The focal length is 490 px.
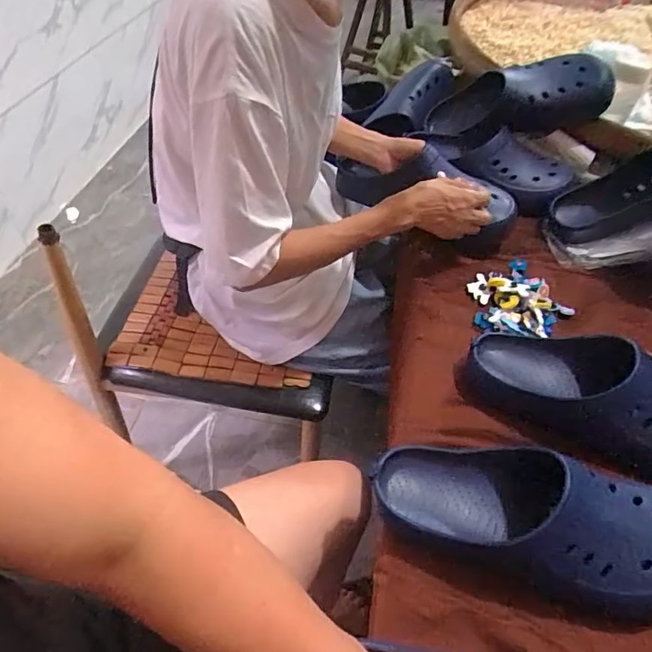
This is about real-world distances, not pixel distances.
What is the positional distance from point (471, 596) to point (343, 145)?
2.180 ft

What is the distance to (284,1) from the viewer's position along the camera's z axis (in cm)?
50.7

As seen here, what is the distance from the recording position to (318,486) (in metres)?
0.563

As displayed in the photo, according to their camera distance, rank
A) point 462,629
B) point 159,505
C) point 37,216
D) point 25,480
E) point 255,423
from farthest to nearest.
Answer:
point 37,216 > point 255,423 > point 462,629 > point 159,505 > point 25,480

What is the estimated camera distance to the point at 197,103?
0.505 m

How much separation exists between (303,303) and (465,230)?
10.53 inches

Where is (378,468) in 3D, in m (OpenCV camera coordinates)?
(0.050, 0.138, 0.470)

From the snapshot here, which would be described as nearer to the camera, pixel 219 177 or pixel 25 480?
pixel 25 480

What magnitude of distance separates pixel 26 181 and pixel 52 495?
1.999 m

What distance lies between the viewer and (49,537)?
233 mm

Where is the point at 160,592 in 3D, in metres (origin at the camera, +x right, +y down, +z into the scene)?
(-0.092, 0.148, 0.271)

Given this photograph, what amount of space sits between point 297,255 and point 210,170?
150 mm

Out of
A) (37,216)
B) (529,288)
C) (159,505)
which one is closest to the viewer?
(159,505)

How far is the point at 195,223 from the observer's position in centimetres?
69.4

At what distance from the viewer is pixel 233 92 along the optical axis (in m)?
0.479

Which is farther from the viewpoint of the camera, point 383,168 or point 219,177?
point 383,168

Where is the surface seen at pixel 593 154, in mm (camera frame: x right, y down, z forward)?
(444, -284, 807)

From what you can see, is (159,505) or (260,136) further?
(260,136)

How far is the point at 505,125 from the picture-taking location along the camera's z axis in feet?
2.697

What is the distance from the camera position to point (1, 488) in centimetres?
21.6

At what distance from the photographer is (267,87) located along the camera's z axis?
1.616 ft

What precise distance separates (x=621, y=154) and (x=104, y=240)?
5.554 feet

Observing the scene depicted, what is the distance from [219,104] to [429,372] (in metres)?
0.380
